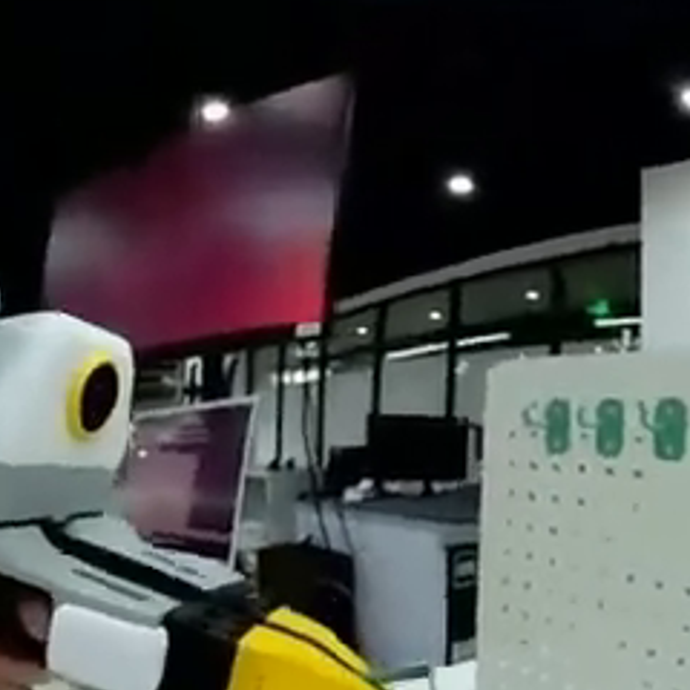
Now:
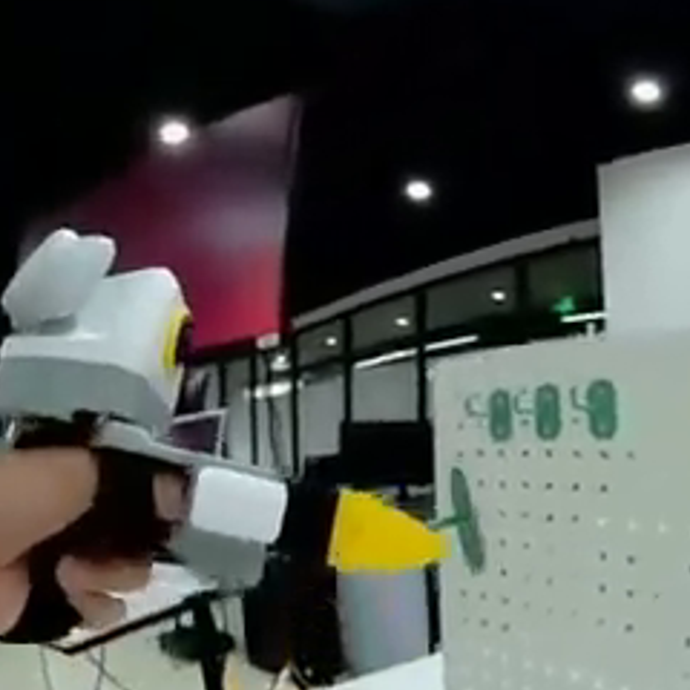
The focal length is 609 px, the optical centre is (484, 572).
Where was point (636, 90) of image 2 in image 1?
[686, 97]
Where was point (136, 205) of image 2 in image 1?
[174, 186]
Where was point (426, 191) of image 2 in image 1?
[469, 185]
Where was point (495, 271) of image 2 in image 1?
[531, 271]
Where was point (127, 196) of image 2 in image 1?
[165, 177]
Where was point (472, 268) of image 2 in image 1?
[509, 266]
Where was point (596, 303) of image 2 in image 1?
[632, 308]
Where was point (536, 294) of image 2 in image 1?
[571, 296]
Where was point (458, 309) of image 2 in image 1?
[492, 306]
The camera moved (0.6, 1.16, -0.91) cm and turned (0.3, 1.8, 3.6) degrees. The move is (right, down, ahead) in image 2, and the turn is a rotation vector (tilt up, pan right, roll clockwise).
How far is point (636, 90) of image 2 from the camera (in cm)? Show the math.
Same point in image 1: (686, 97)
Lens distortion: too large to triangulate
Depth by eye ≈ 190.1 cm
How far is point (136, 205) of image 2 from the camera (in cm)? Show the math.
Same point in image 1: (174, 186)
Lens distortion: too large to triangulate
Depth by eye ≈ 63.5 cm
